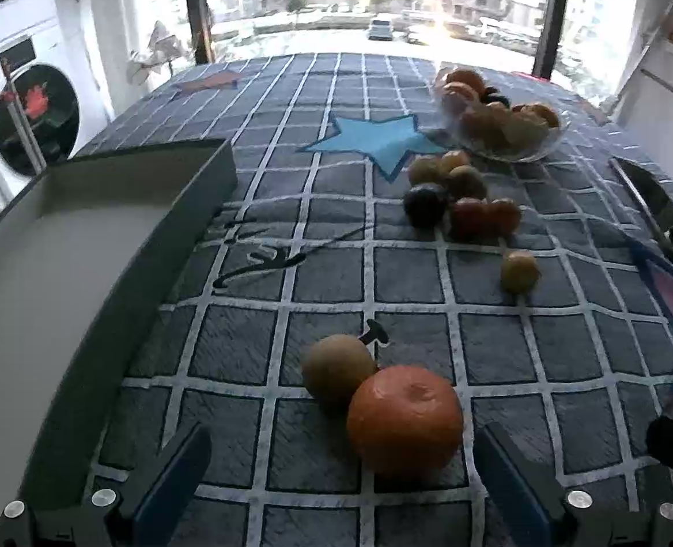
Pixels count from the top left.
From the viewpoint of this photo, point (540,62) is 1.374 metres away.
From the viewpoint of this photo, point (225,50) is 1.932 metres away.
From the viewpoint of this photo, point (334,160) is 0.257 metres away.
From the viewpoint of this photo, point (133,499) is 0.059 metres away.
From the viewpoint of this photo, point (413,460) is 0.092 metres away.
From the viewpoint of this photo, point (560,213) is 0.219 metres away.
